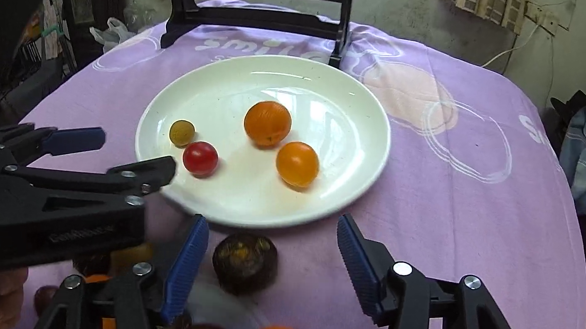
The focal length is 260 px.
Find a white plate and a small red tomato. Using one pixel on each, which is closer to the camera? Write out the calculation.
White plate: pixel (338, 117), depth ≈ 28.5 cm
Small red tomato: pixel (199, 158), depth ≈ 21.0 cm
Depths: 21.0 < 28.5
Answer: small red tomato
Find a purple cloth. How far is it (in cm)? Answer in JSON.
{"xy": [471, 193], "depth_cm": 21.0}
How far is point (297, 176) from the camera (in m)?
0.202
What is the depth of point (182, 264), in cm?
8.1
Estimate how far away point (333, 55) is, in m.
0.371
